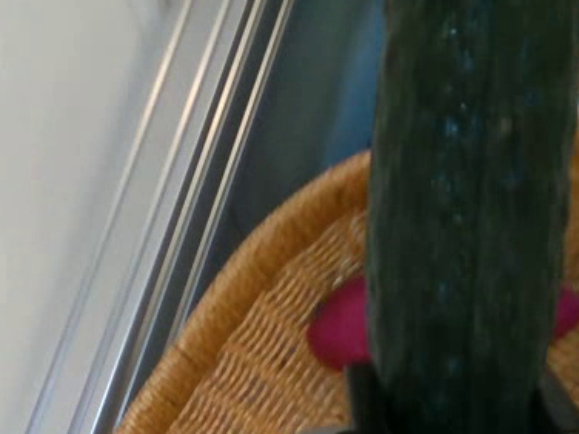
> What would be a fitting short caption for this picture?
Cucumber held over a wicker basket
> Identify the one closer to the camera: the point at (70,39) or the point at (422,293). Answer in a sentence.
The point at (422,293) is in front.
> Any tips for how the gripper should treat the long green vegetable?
Hold it firmly but gently around its sides so the skin doesn't bruise.
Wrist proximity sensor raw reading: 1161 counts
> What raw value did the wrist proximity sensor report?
1161 counts
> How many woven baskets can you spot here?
One
